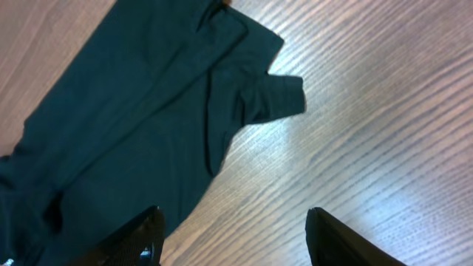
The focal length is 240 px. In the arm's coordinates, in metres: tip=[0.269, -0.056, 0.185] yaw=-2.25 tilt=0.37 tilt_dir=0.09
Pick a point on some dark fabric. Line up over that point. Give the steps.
Dark fabric: pixel (165, 84)
Where the gripper would land: (278, 134)
Offset right in the picture ≈ -0.146 m
Offset up in the picture ≈ 0.058 m
Picture right, in the arm's axes = (cos(yaw), sin(yaw)) = (cos(-2.25), sin(-2.25)) = (-0.628, -0.778)
Picture up, in the arm's axes = (-sin(yaw), cos(yaw)) = (0.778, -0.628)
Move = offset right * picture right + offset up * picture up = -0.146 * (-0.628, -0.778) + 0.058 * (0.778, -0.628) = (0.137, 0.077) m
New position = tip + move = (0.269, -0.056) + (0.137, 0.077) = (0.406, 0.021) m
Length of the move = sqrt(0.137^2 + 0.077^2) = 0.157 m
Lined up already (within 0.02 m)? 0.157 >= 0.02, so no
